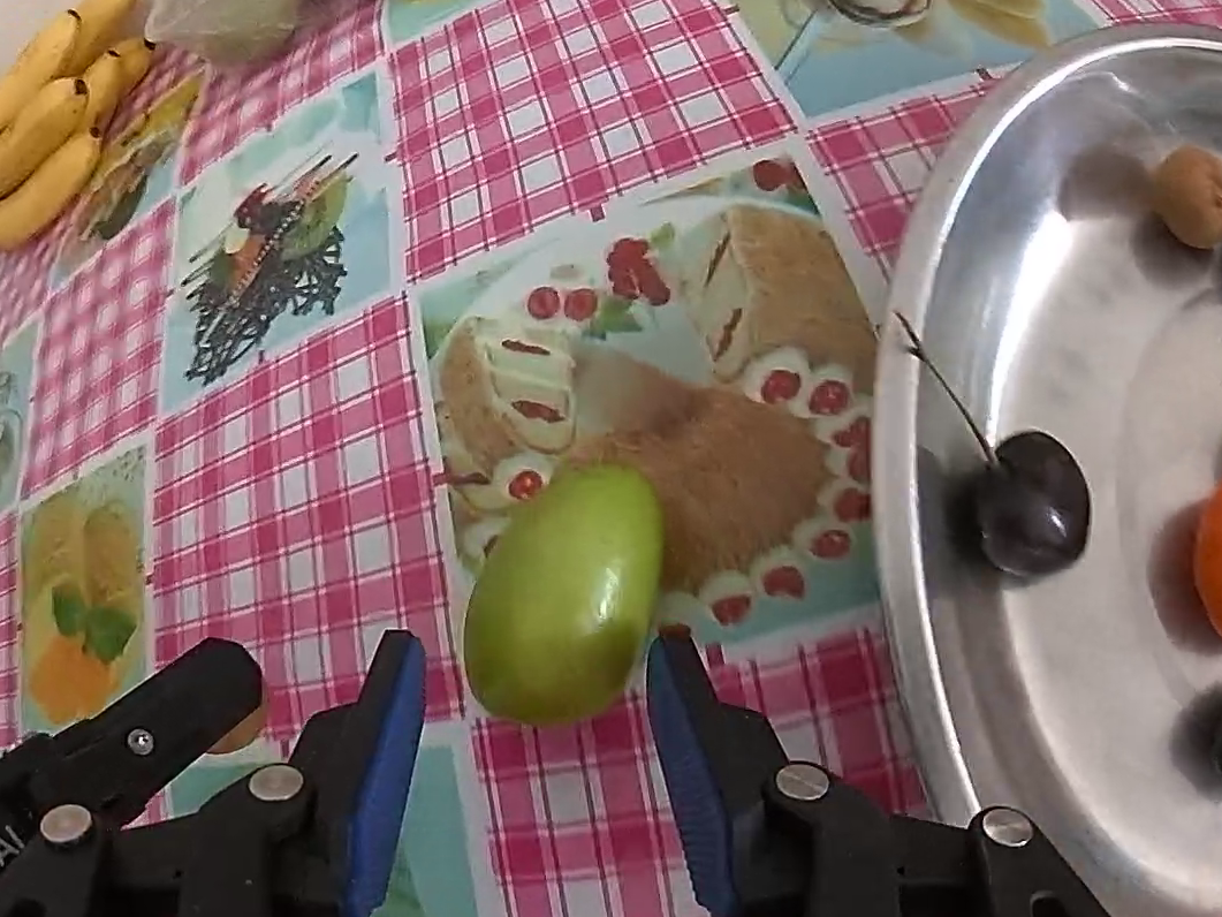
Estimate the green mango's real width, not how big it looks in the image. Measure in cm. Leave out the unit.
3.6
The green mango — real length? Measure in cm. Leave out the unit.
5.3
